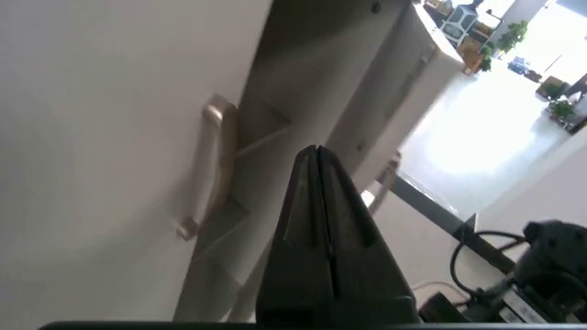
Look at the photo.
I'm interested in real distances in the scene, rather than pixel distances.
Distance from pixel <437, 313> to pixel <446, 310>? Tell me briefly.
That's roughly 0.4 inches.
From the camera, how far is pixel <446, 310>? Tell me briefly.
About 11.8 inches from the camera.
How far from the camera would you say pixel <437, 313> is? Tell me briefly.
It's roughly 11.9 inches from the lens.
